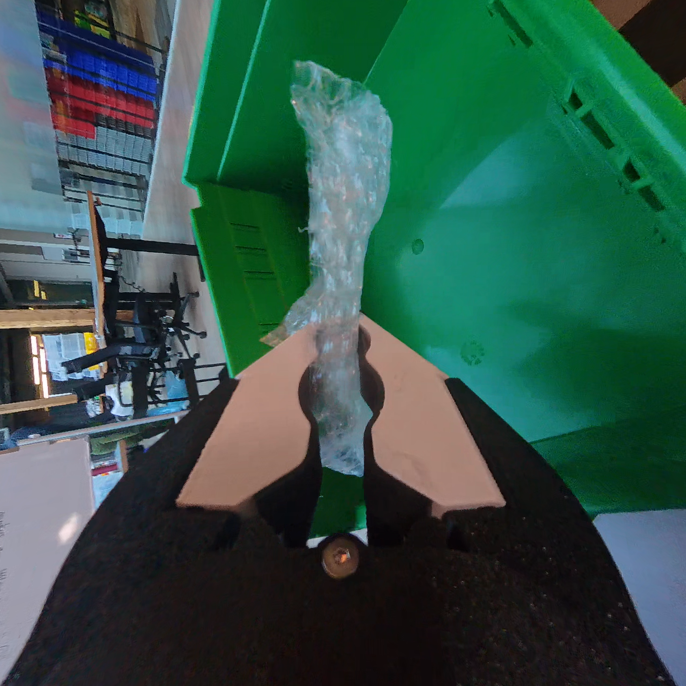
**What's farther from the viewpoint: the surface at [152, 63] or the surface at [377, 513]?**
The surface at [152, 63]

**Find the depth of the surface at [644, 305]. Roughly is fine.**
Roughly 12 cm

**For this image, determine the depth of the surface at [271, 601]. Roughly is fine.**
Roughly 5 cm

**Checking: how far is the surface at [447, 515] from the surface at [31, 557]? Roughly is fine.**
Roughly 209 cm

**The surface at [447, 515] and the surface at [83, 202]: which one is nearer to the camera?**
The surface at [447, 515]

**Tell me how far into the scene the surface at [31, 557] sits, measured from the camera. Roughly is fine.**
Roughly 140 cm

